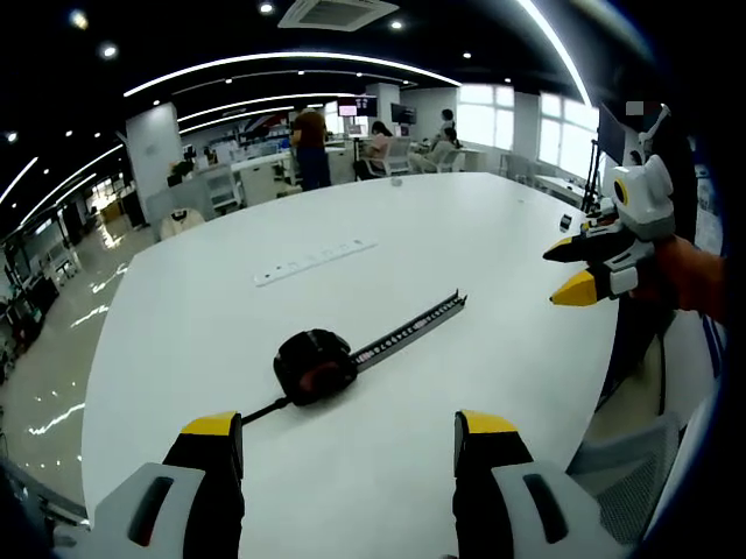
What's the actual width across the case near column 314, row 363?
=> ~0.086 metres
